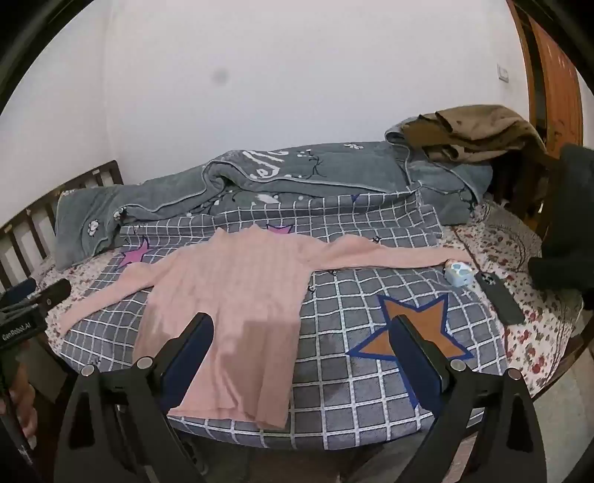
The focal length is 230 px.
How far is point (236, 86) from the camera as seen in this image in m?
0.800

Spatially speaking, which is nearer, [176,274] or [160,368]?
[160,368]

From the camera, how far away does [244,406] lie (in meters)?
0.255

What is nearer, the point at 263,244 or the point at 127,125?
the point at 263,244

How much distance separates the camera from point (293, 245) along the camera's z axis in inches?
22.54

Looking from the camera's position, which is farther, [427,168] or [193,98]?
[193,98]

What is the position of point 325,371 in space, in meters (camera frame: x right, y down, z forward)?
(0.032, 0.163, 0.287)

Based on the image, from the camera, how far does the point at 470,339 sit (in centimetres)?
27.1

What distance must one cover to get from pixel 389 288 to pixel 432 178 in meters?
0.407

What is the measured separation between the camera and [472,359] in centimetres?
25.1

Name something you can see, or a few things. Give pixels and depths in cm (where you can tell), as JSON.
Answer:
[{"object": "brown crumpled garment", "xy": [471, 133], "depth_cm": 46.4}, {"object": "small light-blue case", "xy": [458, 273], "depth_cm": 37.7}, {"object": "black phone", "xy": [499, 297]}]

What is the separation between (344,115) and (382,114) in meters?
0.177

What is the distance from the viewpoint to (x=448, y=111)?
49.1 cm

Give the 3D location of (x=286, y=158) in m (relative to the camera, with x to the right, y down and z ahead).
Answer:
(-0.053, -0.336, 0.771)

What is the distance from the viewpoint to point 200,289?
0.442 meters

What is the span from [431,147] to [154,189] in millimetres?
978

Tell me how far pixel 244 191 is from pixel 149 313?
465mm

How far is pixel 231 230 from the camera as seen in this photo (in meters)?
0.675
